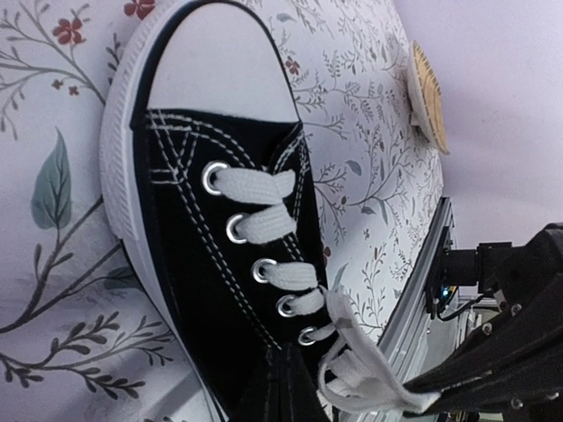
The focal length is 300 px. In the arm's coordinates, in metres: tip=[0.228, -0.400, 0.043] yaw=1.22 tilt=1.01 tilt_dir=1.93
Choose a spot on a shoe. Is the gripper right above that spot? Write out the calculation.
Shoe: at (208, 189)
Going straight down, the gripper lands at: (210, 336)
Offset right in the image: about -0.028 m
Offset up in the image: about 0.054 m
Image right, in the arm's axes = (cos(yaw), sin(yaw)) = (cos(1.22), sin(1.22)) = (0.344, 0.939)
Image up, in the arm's axes = (-sin(yaw), cos(yaw)) = (-0.939, 0.344)
Move = offset right * image right + offset up * image up = -0.028 * (0.344, 0.939) + 0.054 * (-0.939, 0.344) = (-0.060, -0.008) m
Target = tip + move = (0.228, -0.400) + (-0.060, -0.008) = (0.168, -0.408) m
Distance to move = sqrt((-0.060)^2 + (-0.008)^2) = 0.061 m
Lined up (within 0.02 m)? 0.061 >= 0.02, so no
